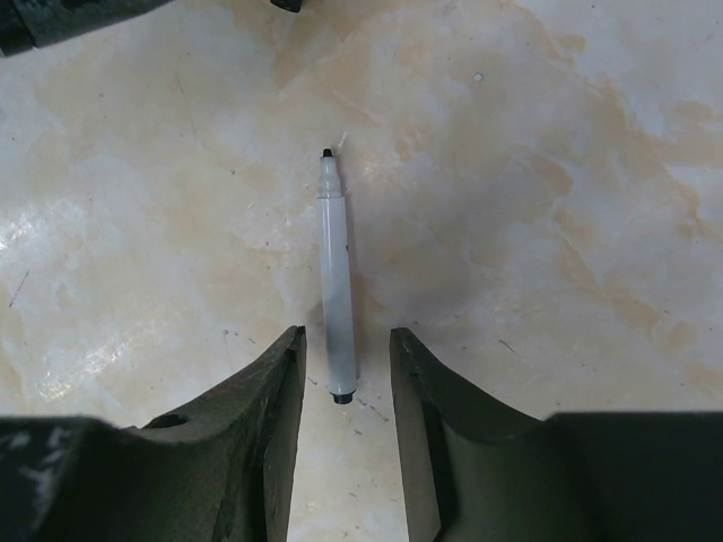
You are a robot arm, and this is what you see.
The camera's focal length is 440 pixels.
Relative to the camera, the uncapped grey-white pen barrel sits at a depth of 5.8 inches.
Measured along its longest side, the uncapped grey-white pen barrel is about 3.5 inches.
